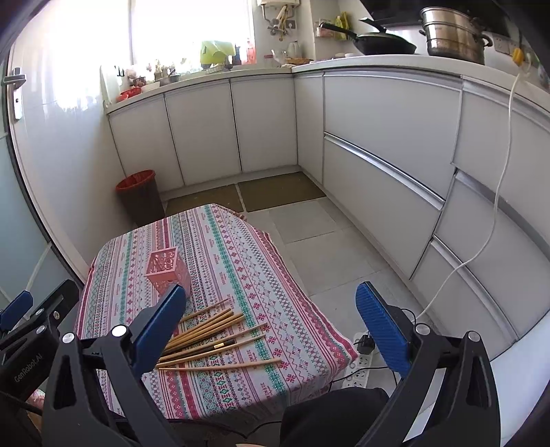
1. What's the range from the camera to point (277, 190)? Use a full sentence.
Point (277, 190) sits 135.2 cm from the camera.
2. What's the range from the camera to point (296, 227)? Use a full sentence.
Point (296, 227) sits 104.0 cm from the camera.
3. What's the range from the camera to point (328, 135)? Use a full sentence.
Point (328, 135) sits 96.1 cm from the camera.
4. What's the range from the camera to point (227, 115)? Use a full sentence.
Point (227, 115) sits 114.6 cm from the camera.
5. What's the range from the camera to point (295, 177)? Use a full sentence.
Point (295, 177) sits 146.2 cm from the camera.
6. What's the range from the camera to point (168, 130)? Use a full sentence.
Point (168, 130) sits 109.0 cm from the camera.
